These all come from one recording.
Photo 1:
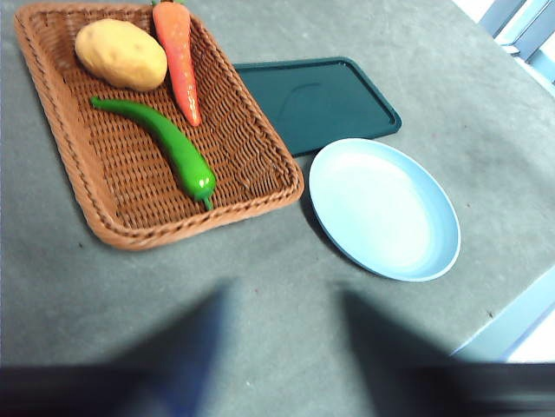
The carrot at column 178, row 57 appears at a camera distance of 43.8 cm.
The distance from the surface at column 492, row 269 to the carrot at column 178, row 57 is 45.6 cm.
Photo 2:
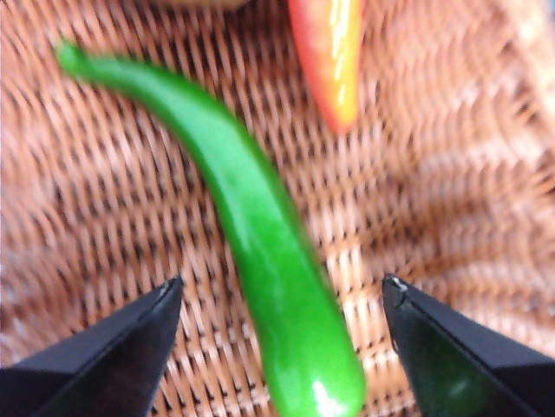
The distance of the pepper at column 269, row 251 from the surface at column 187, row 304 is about 5.2 cm.
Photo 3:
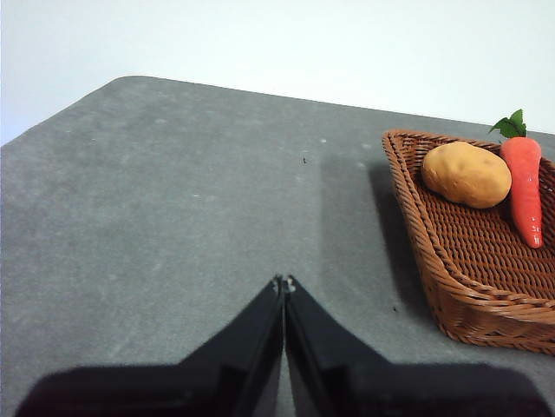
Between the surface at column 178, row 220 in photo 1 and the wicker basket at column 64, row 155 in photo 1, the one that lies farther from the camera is the surface at column 178, row 220 in photo 1.
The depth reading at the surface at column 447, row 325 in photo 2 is 9.5 cm.
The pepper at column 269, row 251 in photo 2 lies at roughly 12.9 cm from the camera.
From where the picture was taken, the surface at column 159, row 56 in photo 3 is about 72.0 cm away.
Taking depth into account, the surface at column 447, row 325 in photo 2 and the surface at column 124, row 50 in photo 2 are 15.7 cm apart.
